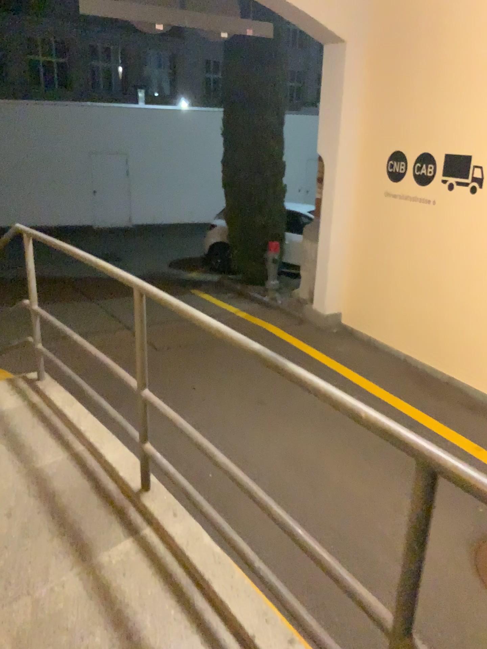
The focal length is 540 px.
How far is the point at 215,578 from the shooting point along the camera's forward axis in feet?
6.23

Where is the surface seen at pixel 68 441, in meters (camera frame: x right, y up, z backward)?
(-0.86, -0.61, -2.68)

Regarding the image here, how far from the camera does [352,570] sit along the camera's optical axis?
3041 millimetres

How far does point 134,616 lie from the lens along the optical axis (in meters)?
1.73

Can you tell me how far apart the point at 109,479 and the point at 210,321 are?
1.18 m

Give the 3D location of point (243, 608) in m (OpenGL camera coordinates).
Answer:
(0.00, -0.95, -1.77)

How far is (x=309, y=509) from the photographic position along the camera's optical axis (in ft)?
11.9

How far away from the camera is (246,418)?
476 centimetres

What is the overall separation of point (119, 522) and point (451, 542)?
2.35 meters

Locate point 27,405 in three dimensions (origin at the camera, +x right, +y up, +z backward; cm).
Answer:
(-119, -49, -302)

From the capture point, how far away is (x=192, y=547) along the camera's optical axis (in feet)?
6.68

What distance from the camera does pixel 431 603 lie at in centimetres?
302

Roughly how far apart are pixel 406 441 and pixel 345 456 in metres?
3.28

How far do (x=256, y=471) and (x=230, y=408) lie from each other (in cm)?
94

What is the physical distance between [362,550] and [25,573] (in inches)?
80.5

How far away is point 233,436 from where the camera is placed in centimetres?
454

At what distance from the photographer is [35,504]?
7.32 feet
